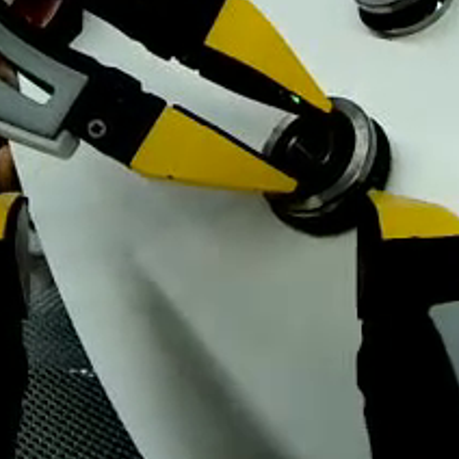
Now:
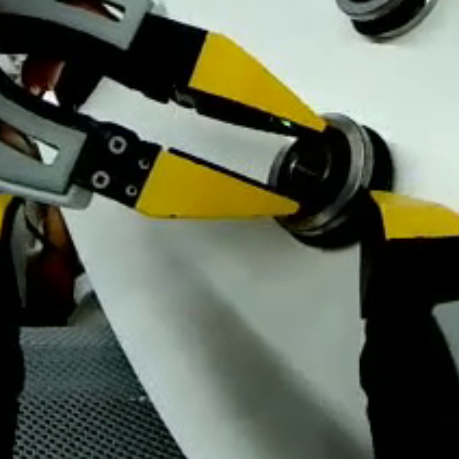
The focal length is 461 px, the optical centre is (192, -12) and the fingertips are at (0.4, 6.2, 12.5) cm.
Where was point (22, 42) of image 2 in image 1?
out of view
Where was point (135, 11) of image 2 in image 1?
out of view
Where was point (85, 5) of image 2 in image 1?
out of view
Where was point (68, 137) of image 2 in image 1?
[67, 78]
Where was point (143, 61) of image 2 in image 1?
[156, 11]
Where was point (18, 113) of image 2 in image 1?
[14, 44]
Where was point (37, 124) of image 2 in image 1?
[35, 59]
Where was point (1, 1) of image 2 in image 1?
out of view
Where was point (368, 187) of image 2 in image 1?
[366, 180]
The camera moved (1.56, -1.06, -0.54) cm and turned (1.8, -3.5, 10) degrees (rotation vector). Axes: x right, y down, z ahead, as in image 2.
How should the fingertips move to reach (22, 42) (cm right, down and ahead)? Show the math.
Match in image 1: out of view, so can't triangulate
Depth ≈ 16.3 cm
Right of the camera ≈ -6.3 cm
Down from the camera ≈ 2.0 cm
From the fingertips = (right, down, depth) - fingertips = (-6.3, 2.0, 16.3) - (0.4, 6.2, 12.5) = (-6.7, -4.2, 3.8) cm
If I closed now, would that point be between the fingertips? no
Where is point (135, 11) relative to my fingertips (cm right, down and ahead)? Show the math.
Match in image 1: out of view, so can't triangulate
Depth ≈ 15.2 cm
Right of the camera = (x - centre x) · depth / focal length = (135 - 192) · 15.2 / 461 = -1.9 cm
Down from the camera = (y - centre y) · depth / focal length = (11 - (-12)) · 15.2 / 461 = 0.8 cm
From the fingertips = (right, down, depth) - fingertips = (-1.9, 0.8, 15.2) - (0.4, 6.2, 12.5) = (-2.3, -5.4, 2.7) cm
If I closed now, would that point be between the fingertips? no
